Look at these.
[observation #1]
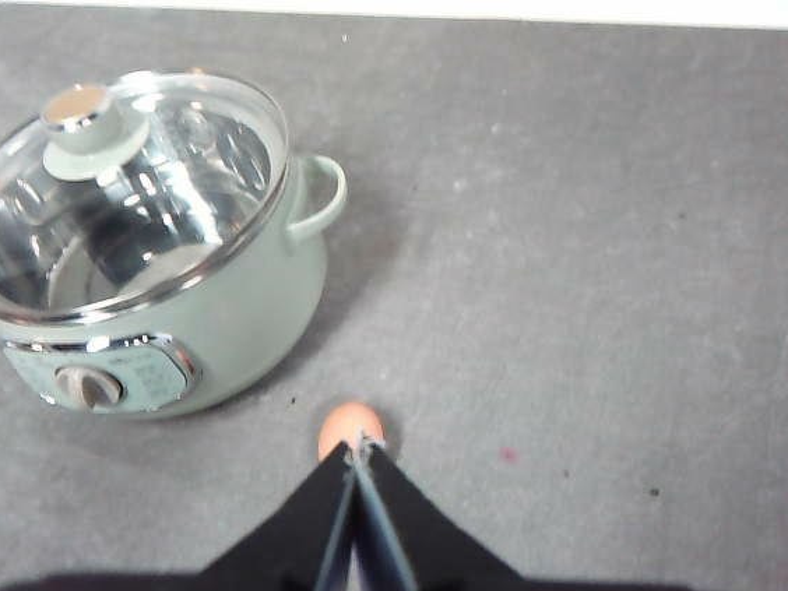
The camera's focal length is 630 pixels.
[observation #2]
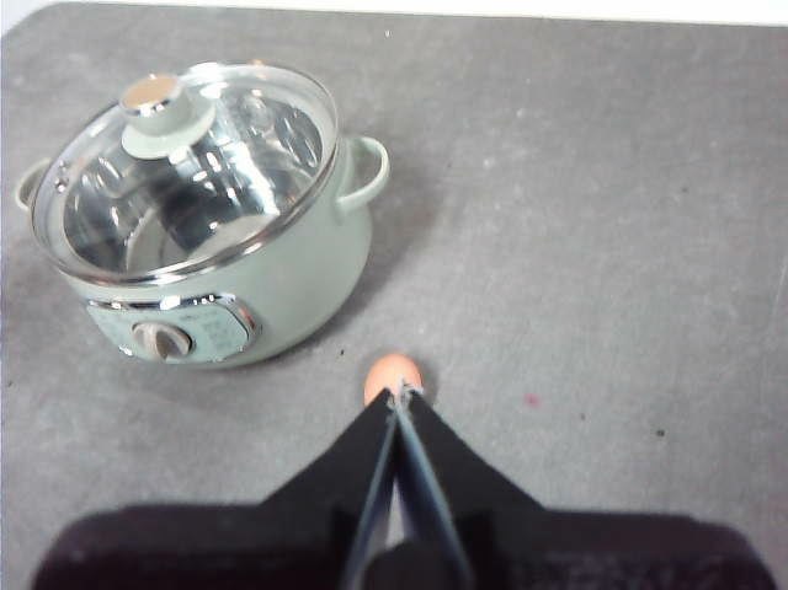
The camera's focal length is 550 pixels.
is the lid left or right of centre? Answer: left
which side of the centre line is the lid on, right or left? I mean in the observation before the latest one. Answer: left
